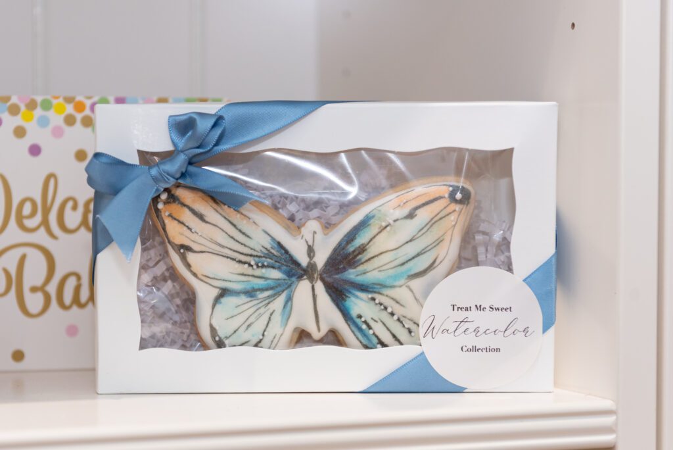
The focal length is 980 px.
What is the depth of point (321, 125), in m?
0.44
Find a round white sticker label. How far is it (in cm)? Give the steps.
Location: (481, 327)
Edges: (422, 345), (540, 311)
Size in the image = sqrt((540 - 422)^2 + (345 - 311)^2) = 123 px
Physical size: about 5.5 cm
Distance = focal length * physical size / size in the image = 980 * 5.5 / 123 = 43.8 cm
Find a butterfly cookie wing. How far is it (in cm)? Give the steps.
Location: (395, 262)
Edges: (343, 335), (451, 183)
Size in the image = sqrt((451 - 343)^2 + (335 - 183)^2) = 186 px
Physical size: about 8.4 cm
Distance = focal length * physical size / size in the image = 980 * 8.4 / 186 = 44.3 cm
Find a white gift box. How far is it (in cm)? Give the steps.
Location: (323, 136)
Edges: (97, 328), (555, 152)
Size in the image = sqrt((555 - 97)^2 + (328 - 152)^2) = 491 px
Physical size: about 21.9 cm
Distance = focal length * physical size / size in the image = 980 * 21.9 / 491 = 43.7 cm
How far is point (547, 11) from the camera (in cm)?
45.9
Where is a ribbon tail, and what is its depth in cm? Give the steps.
Location: (125, 215)
Edges: (96, 254), (148, 172)
Size in the image = sqrt((148 - 96)^2 + (254 - 172)^2) = 97 px
Physical size: about 4.3 cm
Distance = focal length * physical size / size in the image = 980 * 4.3 / 97 = 43.4 cm
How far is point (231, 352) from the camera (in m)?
0.44
